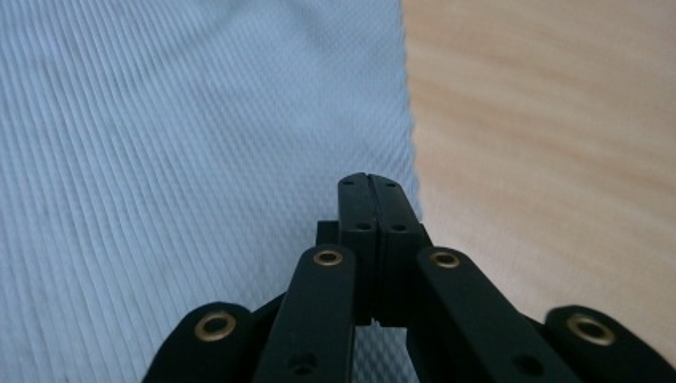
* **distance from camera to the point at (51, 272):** 12.3 cm
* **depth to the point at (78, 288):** 12.2 cm
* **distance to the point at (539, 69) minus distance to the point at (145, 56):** 2.5 cm
